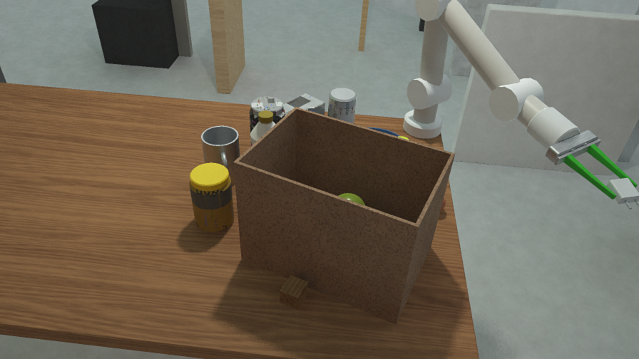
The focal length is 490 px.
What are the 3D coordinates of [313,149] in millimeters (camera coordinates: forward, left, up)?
(936, 12, 57)

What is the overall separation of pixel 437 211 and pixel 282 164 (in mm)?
295

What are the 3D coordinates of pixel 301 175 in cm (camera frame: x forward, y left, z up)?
(98.8, 3.7, 0.8)

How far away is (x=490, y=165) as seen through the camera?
2525 mm

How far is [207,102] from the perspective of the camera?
1.343 m

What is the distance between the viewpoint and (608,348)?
5.563ft

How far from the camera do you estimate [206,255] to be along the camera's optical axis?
0.902 metres

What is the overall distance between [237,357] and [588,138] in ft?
2.476

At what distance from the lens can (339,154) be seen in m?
0.913

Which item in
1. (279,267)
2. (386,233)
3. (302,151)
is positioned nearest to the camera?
(386,233)

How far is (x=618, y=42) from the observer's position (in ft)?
6.838

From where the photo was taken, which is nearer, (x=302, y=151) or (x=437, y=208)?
(x=437, y=208)

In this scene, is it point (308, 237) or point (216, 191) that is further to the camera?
point (216, 191)

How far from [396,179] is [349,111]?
323mm

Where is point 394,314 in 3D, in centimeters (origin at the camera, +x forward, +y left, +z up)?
(78.7, -12.0, -21.7)

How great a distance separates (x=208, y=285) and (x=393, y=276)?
12.73 inches

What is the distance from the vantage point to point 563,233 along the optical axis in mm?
2146

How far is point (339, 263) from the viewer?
2.562ft

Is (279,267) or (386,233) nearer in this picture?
(386,233)

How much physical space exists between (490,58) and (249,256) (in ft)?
2.093

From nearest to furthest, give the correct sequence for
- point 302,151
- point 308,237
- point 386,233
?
point 386,233 < point 308,237 < point 302,151

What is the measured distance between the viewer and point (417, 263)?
80.9 cm

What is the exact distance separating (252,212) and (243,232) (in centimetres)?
5.9
